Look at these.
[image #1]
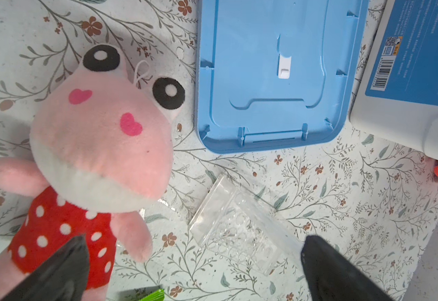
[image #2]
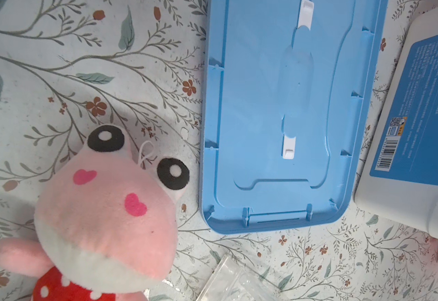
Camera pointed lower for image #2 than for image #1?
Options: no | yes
no

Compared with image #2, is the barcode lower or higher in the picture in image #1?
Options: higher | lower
higher

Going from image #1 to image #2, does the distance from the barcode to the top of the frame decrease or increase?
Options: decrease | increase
increase

